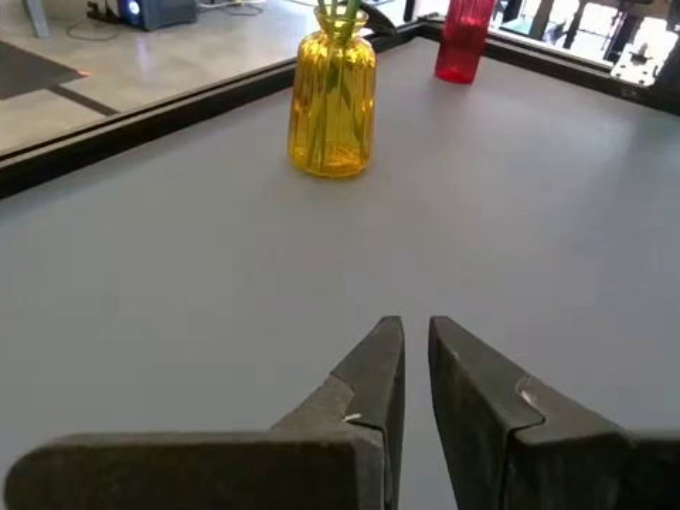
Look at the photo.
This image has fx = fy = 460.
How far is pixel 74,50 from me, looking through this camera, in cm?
269.1 cm.
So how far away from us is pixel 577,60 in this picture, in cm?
64.6 cm.
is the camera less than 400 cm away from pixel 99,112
Yep.
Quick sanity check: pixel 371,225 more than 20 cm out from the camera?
Yep.
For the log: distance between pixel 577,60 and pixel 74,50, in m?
2.885 m.
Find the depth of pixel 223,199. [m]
0.318 m.
